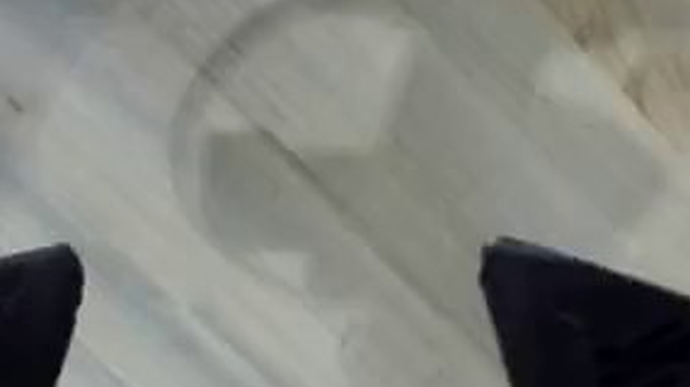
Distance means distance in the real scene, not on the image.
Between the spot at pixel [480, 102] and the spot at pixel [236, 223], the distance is thirteen centimetres.
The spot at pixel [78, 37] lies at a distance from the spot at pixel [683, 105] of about twenty-nine centimetres.
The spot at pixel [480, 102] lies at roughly forty-three centimetres from the camera.
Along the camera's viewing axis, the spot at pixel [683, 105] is forty-three centimetres out.
